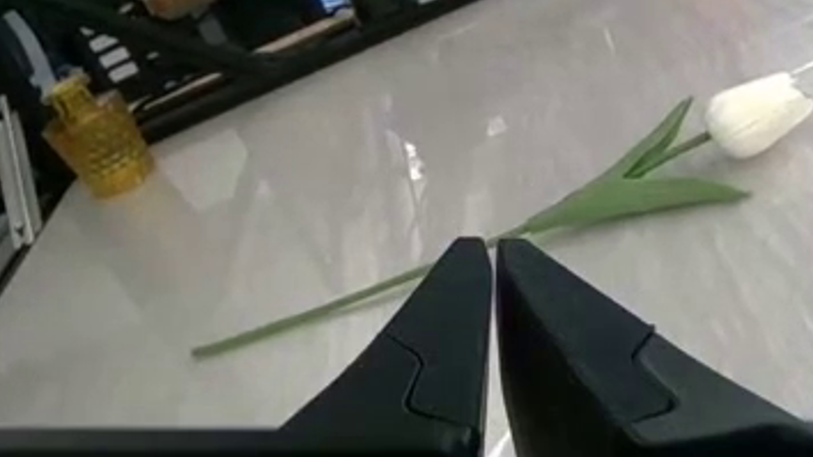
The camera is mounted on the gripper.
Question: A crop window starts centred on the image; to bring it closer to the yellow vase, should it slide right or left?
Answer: left

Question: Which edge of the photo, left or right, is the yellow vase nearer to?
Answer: left

